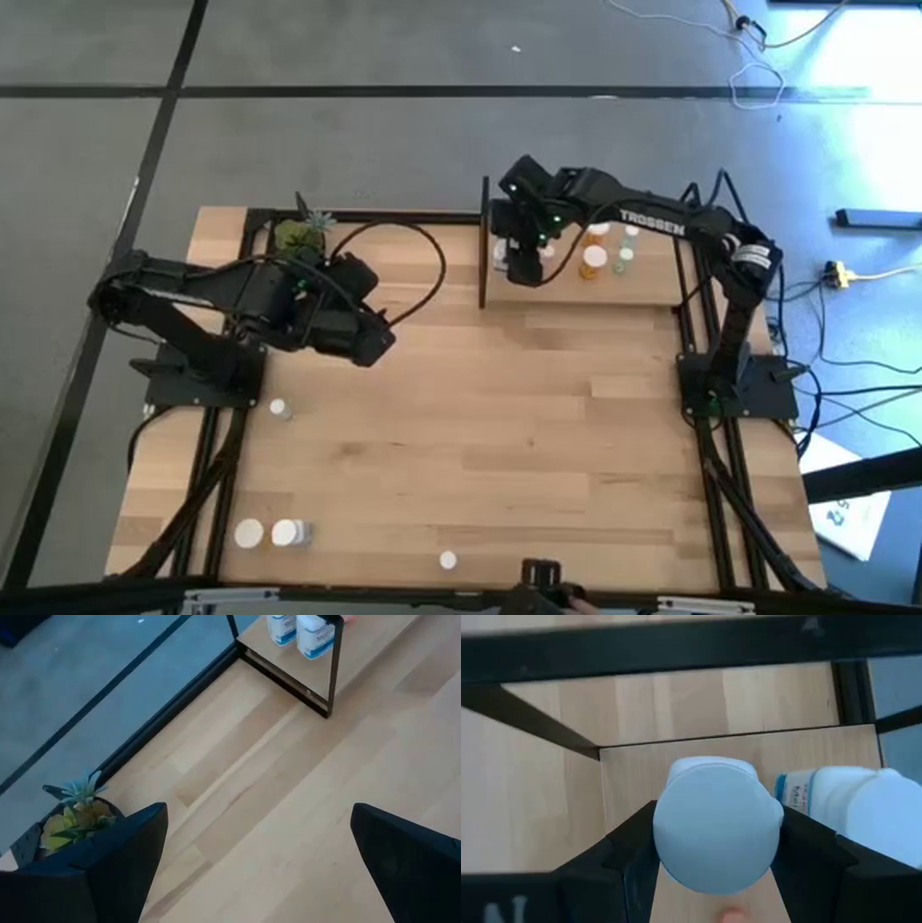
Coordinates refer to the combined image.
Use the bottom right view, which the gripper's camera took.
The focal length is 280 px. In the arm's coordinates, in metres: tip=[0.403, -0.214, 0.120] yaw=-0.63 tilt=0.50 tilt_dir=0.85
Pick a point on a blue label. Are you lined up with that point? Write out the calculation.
Blue label: pixel (798, 791)
Where the gripper would land: (709, 814)
Error right in the image: about 0.053 m
Error up in the image: about 0.010 m
Image right, in the arm's axes = (cos(yaw), sin(yaw)) = (cos(-0.63), sin(-0.63)) = (0.808, -0.589)
Image up, in the arm's axes = (-sin(yaw), cos(yaw)) = (0.589, 0.808)
Move = error right * image right + error up * image up = 0.053 * (0.808, -0.589) + 0.010 * (0.589, 0.808) = (0.049, -0.023) m
Goal = tip + move = (0.403, -0.214) + (0.049, -0.023) = (0.452, -0.237) m
Distance to move = sqrt(0.049^2 + (-0.023)^2) = 0.054 m
Lined up (within 0.02 m)? 0.054 >= 0.02, so no
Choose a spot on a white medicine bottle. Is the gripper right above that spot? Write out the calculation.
White medicine bottle: pixel (714, 825)
Where the gripper would land: (709, 814)
Error right in the image: about -0.002 m
Error up in the image: about -0.003 m
Image right, in the arm's axes = (cos(yaw), sin(yaw)) = (cos(-0.63), sin(-0.63)) = (0.808, -0.589)
Image up, in the arm's axes = (-sin(yaw), cos(yaw)) = (0.589, 0.808)
Move = error right * image right + error up * image up = -0.002 * (0.808, -0.589) + (-0.003) * (0.589, 0.808) = (-0.003, -0.001) m
Goal = tip + move = (0.403, -0.214) + (-0.003, -0.001) = (0.400, -0.215) m
Distance to move = sqrt((-0.003)^2 + (-0.001)^2) = 0.003 m
Lined up (within 0.02 m)? 0.003 < 0.02, so yes
